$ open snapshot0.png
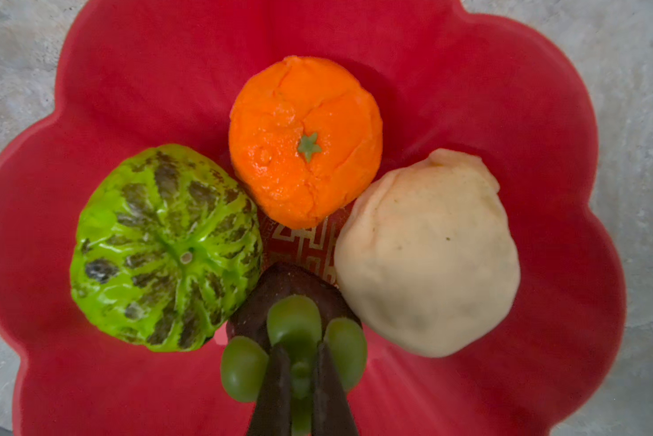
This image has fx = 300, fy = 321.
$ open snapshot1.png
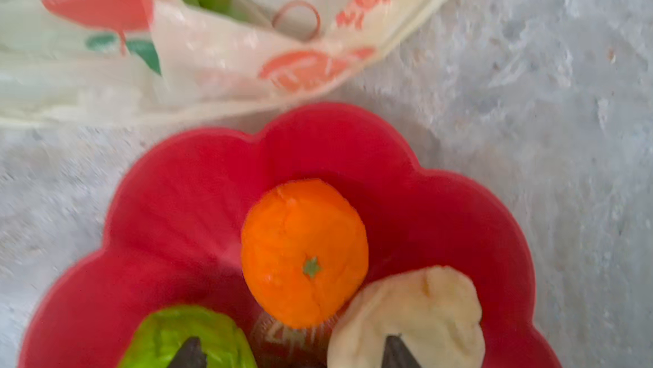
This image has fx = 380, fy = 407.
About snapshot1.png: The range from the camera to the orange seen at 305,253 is 17.6 centimeters.
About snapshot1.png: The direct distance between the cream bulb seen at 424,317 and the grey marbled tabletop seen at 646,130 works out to 22.5 centimeters.
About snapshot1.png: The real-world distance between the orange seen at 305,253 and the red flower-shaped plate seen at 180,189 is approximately 7.1 centimeters.
